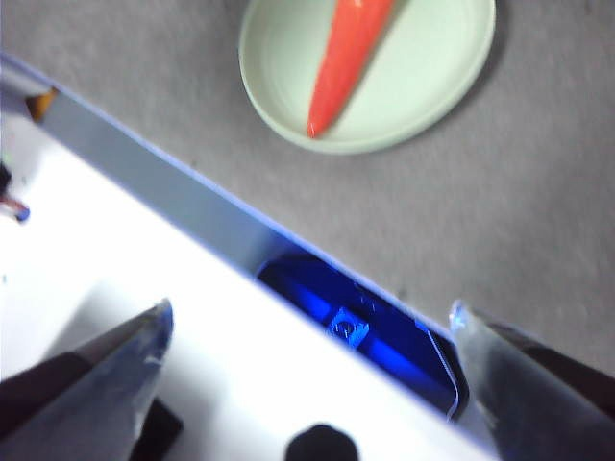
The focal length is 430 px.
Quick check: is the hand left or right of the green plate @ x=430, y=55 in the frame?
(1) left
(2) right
(1) left
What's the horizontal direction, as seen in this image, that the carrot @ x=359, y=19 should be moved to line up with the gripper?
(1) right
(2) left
(2) left
